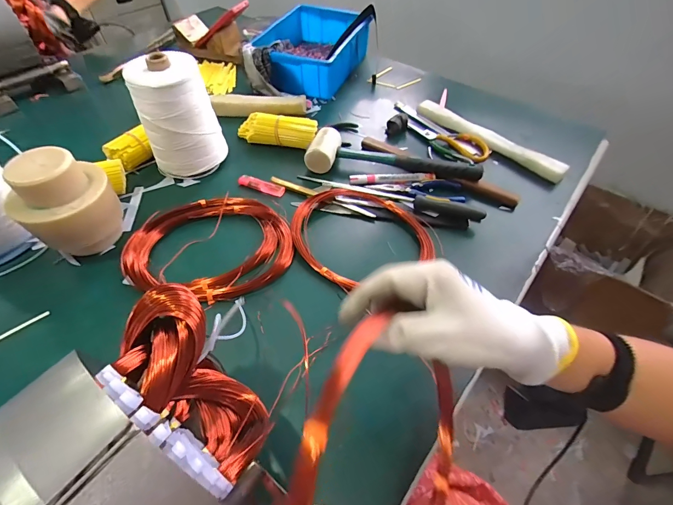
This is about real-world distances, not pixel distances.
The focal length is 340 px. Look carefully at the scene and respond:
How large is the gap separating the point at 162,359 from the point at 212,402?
0.078 metres

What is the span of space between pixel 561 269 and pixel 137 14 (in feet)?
8.721

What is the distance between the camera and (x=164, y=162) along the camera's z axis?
0.565 meters

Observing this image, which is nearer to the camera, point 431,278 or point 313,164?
point 431,278

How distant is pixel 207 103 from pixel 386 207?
0.329m

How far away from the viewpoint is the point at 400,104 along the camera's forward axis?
0.739 metres

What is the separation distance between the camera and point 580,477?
0.968 m

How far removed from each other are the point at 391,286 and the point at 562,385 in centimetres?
17.2

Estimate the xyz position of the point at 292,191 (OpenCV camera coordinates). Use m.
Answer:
(-0.072, -0.100, 0.565)

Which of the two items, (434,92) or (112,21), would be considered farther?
(112,21)

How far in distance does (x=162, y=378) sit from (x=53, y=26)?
1.042 m

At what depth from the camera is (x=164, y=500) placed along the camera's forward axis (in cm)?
16.5

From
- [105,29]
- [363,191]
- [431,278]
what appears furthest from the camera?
[105,29]

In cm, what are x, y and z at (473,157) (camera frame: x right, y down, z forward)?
(24.4, -16.9, 61.4)

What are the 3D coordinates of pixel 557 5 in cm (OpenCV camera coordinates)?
(53.4, -59.8, 83.4)

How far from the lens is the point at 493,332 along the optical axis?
0.234m

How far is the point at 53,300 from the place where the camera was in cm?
44.2

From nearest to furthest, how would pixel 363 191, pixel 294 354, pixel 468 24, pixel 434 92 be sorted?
pixel 294 354 → pixel 363 191 → pixel 434 92 → pixel 468 24

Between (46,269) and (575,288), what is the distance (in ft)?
3.607

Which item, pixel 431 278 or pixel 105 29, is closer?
pixel 431 278

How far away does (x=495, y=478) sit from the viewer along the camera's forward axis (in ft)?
3.209

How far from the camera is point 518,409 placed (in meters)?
0.305

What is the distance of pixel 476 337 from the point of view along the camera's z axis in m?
0.230
